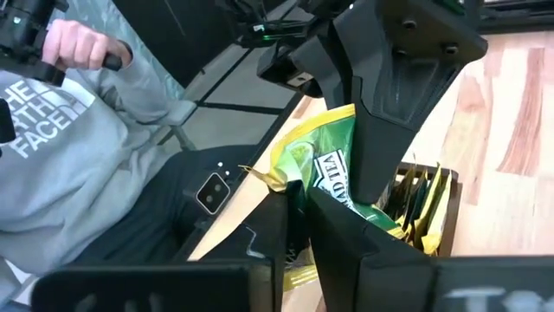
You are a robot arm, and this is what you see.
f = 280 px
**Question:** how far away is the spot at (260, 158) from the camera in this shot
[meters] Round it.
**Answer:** I'd say 0.43 m.

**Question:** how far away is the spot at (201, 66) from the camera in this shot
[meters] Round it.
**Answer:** I'd say 3.07 m.

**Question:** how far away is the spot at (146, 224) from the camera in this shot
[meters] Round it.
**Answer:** I'd say 0.69 m.

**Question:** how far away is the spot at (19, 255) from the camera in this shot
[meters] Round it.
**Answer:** I'd say 0.61 m.

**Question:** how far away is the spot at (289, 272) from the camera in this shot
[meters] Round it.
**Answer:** I'd say 0.11 m.

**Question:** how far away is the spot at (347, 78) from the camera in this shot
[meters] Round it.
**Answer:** I'd say 0.13 m.

